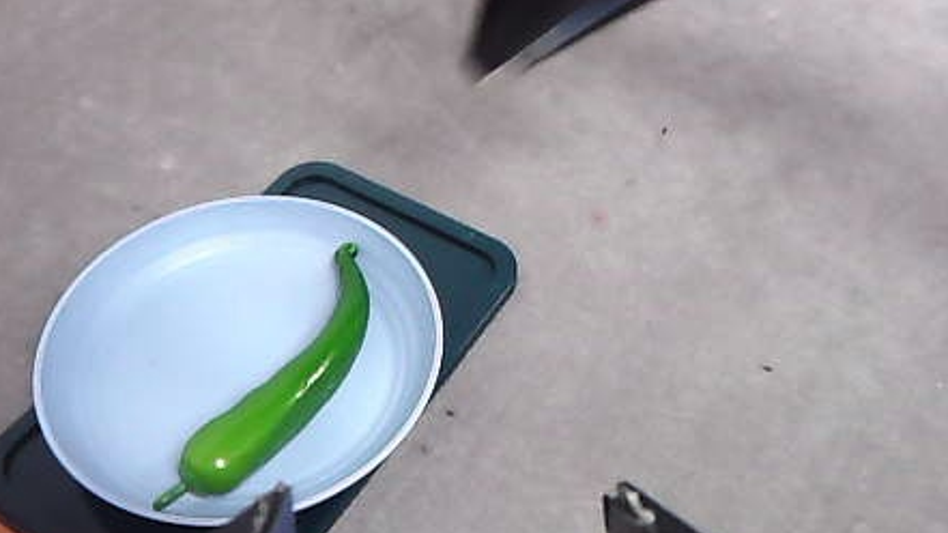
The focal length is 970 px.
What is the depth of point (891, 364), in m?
0.515
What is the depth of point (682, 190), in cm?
59.5
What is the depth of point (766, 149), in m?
0.615
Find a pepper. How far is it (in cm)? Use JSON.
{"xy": [243, 437], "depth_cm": 46.8}
